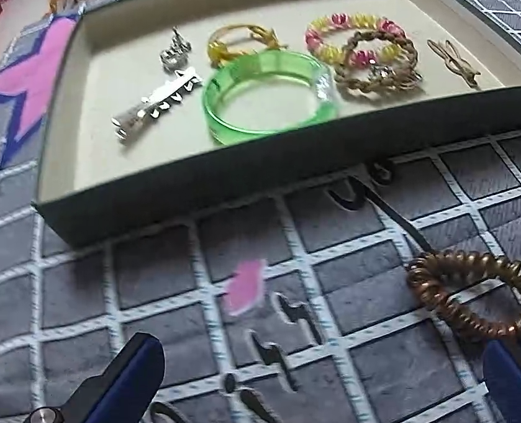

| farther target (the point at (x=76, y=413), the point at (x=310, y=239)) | the point at (x=310, y=239) |
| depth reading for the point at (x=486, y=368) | 9.2 centimetres |
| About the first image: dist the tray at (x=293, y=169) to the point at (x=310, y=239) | 3.3 centimetres |
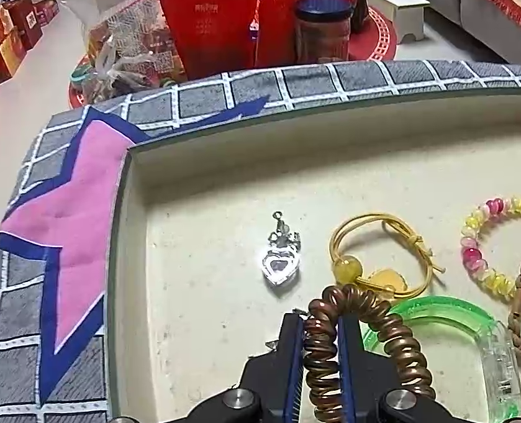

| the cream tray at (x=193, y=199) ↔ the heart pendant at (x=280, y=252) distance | 6.7 centimetres |
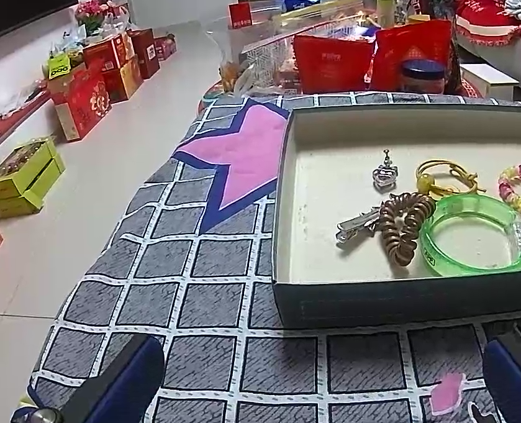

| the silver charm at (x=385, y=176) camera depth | 28.2 centimetres |
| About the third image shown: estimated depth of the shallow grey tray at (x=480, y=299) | 16.9 centimetres |
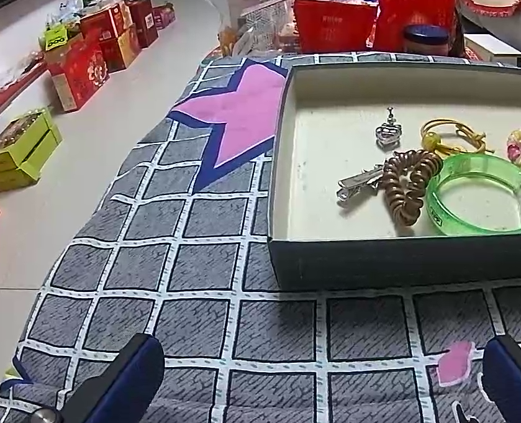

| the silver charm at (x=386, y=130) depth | 26.6 centimetres |
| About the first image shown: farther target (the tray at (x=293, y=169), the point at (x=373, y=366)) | the tray at (x=293, y=169) |
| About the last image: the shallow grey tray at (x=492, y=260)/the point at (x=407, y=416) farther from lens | the shallow grey tray at (x=492, y=260) |
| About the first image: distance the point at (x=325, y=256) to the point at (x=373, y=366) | 5.1 centimetres |
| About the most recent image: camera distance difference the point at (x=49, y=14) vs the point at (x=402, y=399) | 202.3 centimetres |
